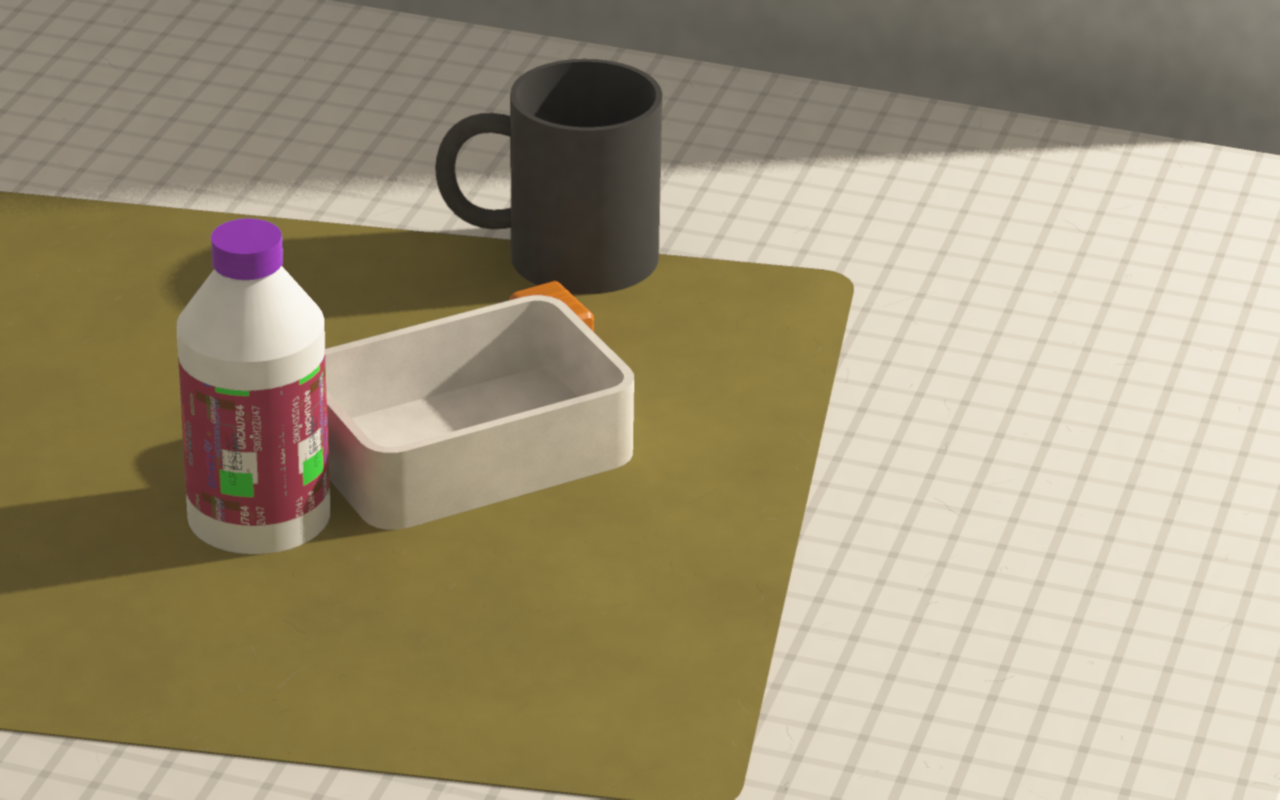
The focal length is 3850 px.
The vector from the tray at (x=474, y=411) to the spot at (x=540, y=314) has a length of 6 cm.
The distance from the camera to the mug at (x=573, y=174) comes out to 184 cm.
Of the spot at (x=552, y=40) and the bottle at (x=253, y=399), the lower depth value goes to the bottle at (x=253, y=399).
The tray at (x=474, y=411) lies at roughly 178 cm from the camera.
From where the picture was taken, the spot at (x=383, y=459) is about 169 cm away.
